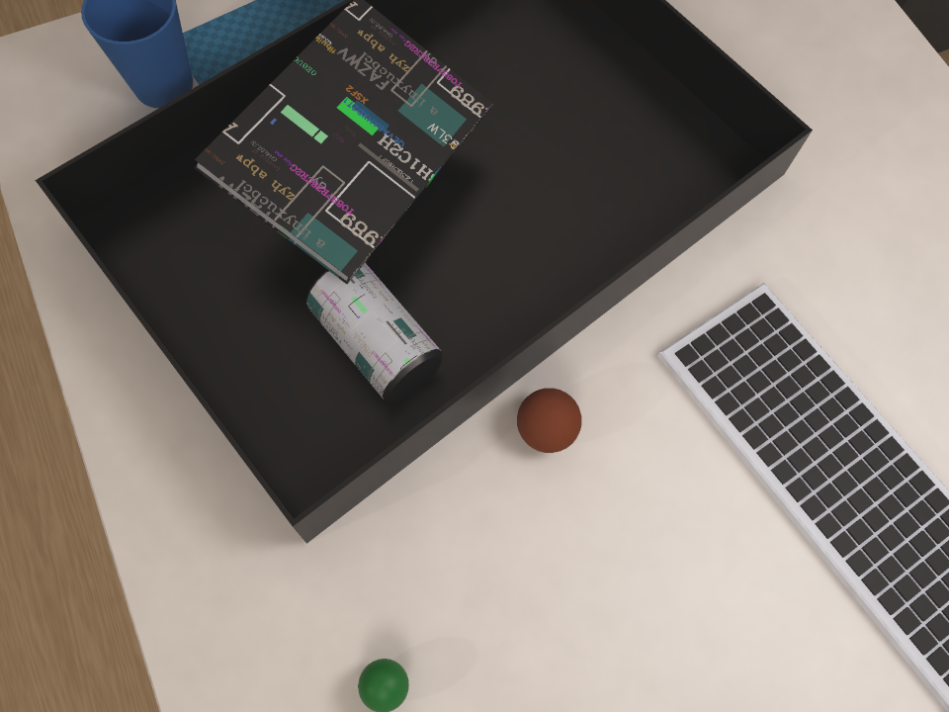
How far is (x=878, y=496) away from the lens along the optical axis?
75.2 centimetres

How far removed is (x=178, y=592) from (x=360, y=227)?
0.34 meters

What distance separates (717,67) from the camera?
872 millimetres

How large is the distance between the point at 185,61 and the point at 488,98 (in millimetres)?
310

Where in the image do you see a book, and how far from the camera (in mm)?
[345,138], 775 mm

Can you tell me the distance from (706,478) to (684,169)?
32.3cm

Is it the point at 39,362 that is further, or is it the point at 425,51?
the point at 39,362

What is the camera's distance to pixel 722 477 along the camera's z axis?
2.531 ft

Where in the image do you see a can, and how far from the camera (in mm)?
[375,332], 739 mm

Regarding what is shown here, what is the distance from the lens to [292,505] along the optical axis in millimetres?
746

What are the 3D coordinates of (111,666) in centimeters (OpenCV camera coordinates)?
(-56.6, 48.3, 134.8)

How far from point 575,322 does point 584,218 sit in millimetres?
138

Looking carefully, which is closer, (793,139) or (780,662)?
(780,662)

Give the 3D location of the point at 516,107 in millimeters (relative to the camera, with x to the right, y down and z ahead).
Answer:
(44, -262, 912)

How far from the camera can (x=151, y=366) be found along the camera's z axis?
0.79 metres

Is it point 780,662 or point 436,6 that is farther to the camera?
point 436,6

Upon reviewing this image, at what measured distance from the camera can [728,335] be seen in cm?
80.5

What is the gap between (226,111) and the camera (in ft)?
2.85

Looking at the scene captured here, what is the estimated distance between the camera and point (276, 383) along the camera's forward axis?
0.79m
